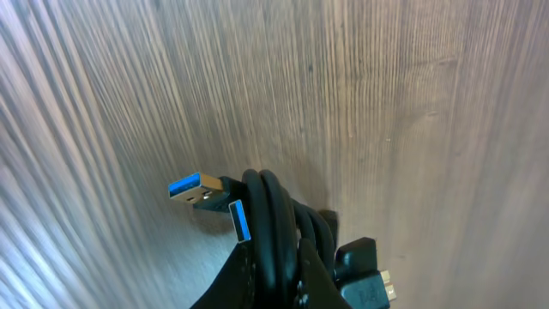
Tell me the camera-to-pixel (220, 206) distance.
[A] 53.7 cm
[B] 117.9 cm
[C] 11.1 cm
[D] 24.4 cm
C
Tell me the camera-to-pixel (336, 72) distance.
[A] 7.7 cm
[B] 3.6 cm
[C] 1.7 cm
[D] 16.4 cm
D
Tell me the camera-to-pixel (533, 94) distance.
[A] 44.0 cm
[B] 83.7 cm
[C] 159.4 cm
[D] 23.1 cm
D
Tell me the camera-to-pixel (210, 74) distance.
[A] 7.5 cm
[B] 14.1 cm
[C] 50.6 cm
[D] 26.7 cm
B
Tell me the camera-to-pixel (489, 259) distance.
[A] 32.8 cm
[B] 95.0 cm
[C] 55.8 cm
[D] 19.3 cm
A
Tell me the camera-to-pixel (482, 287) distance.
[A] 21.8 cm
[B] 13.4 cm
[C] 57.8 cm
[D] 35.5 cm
D
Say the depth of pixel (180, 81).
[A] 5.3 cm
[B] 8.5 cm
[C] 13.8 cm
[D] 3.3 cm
C
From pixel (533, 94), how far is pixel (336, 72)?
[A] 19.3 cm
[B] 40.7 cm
A
